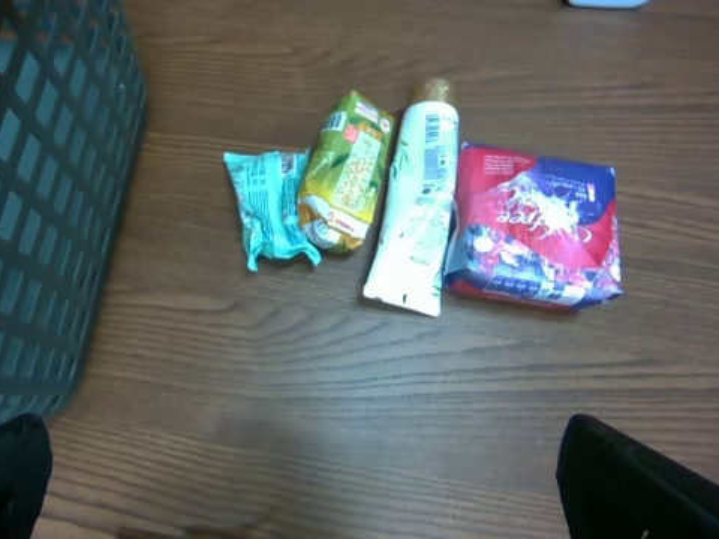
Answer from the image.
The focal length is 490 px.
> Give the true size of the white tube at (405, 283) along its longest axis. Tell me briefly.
18.5 centimetres end to end.
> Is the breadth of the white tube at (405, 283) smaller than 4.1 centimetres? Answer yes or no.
No.
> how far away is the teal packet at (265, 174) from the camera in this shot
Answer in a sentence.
The depth is 44.4 centimetres.
